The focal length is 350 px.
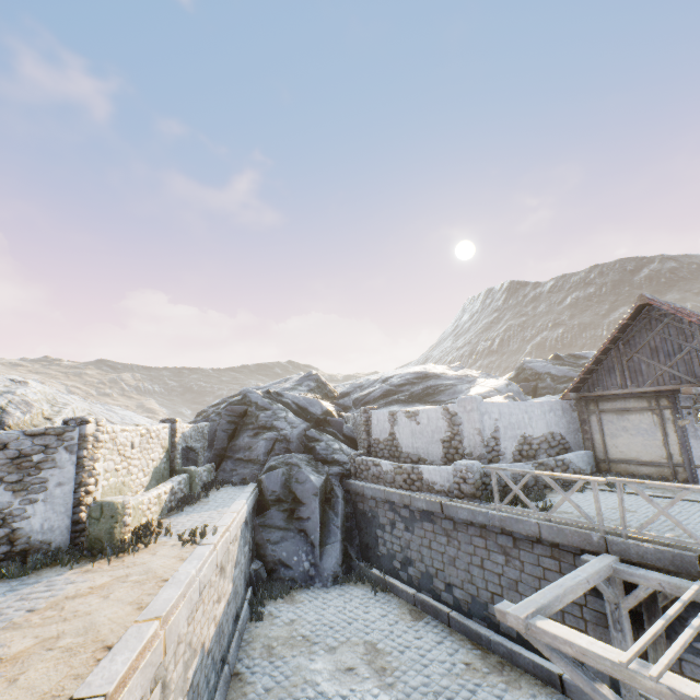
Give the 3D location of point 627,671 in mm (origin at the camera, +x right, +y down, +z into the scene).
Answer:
(3237, 3748, 4086)

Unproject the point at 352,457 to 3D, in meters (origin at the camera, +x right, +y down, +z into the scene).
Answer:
(0.12, 4.90, 15.93)

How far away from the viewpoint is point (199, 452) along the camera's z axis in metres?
18.5

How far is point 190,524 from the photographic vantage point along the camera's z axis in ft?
33.6

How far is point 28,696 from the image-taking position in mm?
3840

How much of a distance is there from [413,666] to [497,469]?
519 cm

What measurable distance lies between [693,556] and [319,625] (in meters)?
9.45

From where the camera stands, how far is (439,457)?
12.9m

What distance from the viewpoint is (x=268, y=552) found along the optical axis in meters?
13.7

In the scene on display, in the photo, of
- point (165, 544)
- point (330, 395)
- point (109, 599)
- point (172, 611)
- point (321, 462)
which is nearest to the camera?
point (172, 611)

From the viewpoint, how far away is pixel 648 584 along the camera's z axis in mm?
6121

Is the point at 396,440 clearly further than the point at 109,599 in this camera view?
Yes

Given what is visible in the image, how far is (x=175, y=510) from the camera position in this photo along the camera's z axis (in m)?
12.2

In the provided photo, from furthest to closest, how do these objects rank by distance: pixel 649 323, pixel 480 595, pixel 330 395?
1. pixel 330 395
2. pixel 649 323
3. pixel 480 595

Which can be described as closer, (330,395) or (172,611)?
(172,611)

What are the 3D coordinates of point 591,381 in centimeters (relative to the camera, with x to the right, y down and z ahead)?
(889, 115, 1291)

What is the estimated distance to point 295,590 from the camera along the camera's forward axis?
1282 centimetres

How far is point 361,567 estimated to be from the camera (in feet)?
44.8

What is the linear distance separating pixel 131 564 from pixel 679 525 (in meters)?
10.8

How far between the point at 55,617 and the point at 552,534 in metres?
9.74

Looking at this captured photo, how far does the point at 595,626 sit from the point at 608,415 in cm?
756

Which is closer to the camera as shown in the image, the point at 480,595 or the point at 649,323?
the point at 480,595

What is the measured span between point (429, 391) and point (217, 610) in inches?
838
